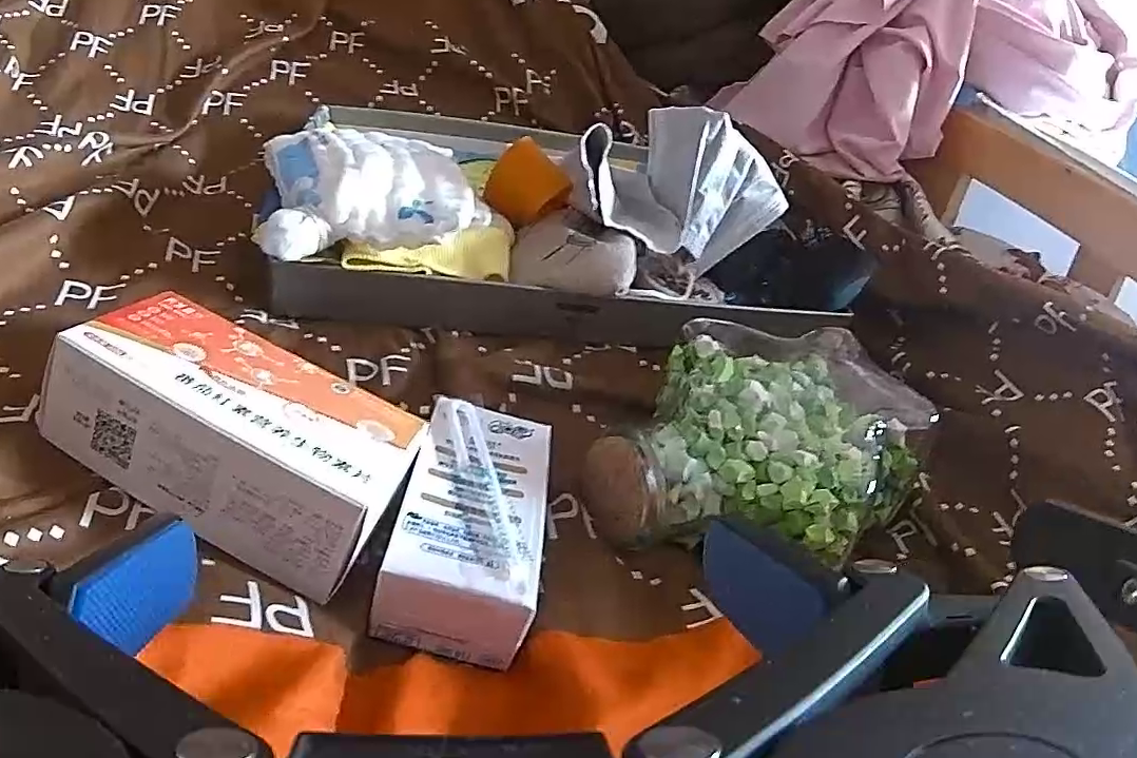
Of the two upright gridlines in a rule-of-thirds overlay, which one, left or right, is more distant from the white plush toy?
right
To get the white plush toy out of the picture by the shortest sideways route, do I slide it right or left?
left
